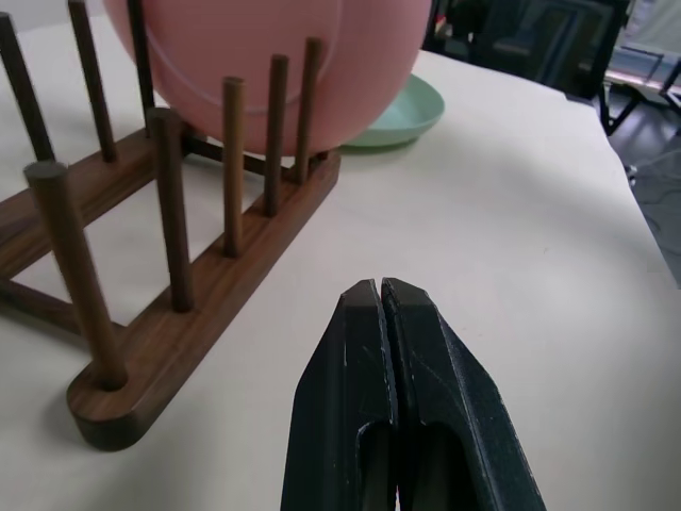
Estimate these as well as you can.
hey which is further back, the spot at pixel (377, 106) or the rack near (203, 320)
Answer: spot at pixel (377, 106)
I need to know which of the spot at pixel (95, 188) and the spot at pixel (229, 484) is farther from the camera.
Answer: spot at pixel (95, 188)
What is the distance between the camera and the spot at pixel (481, 298) in mm?
Answer: 230
The spot at pixel (481, 298) is how far from the rack near (203, 320) in mm?
Answer: 146
